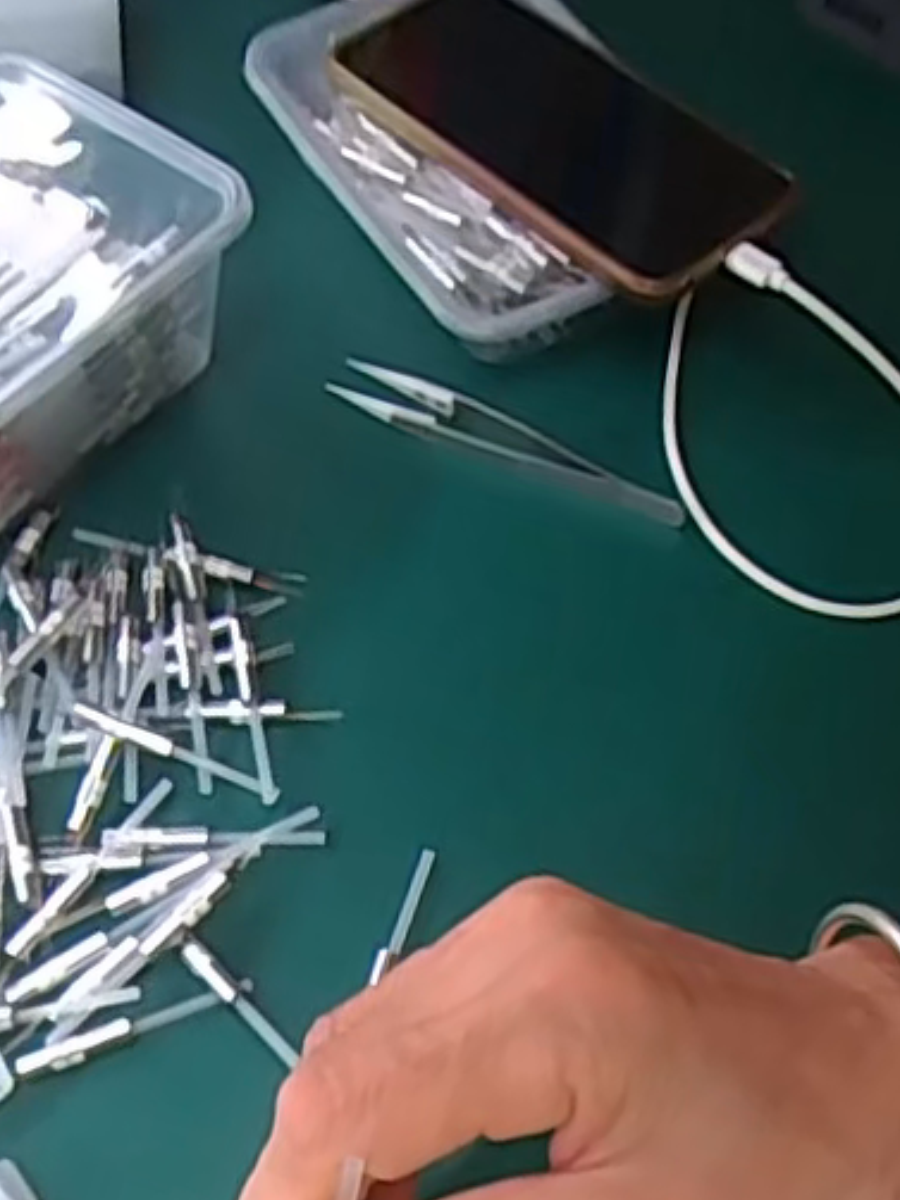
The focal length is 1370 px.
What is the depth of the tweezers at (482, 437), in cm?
44.5
